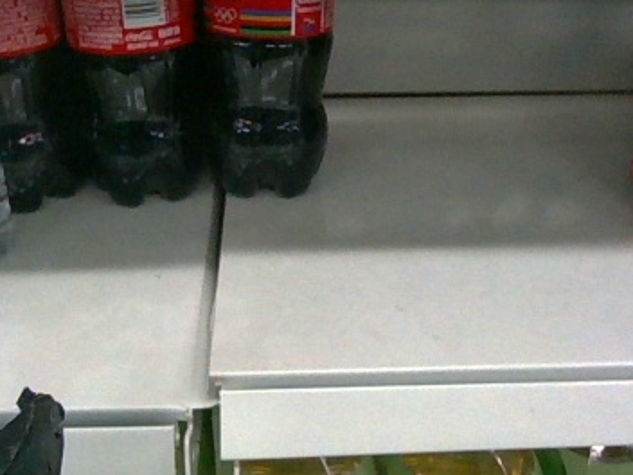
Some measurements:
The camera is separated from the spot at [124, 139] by 43 centimetres.
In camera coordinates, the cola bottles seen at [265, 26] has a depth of 40 centimetres.
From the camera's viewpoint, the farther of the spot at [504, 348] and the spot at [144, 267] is the spot at [144, 267].
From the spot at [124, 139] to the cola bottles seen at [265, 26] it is 11 centimetres.
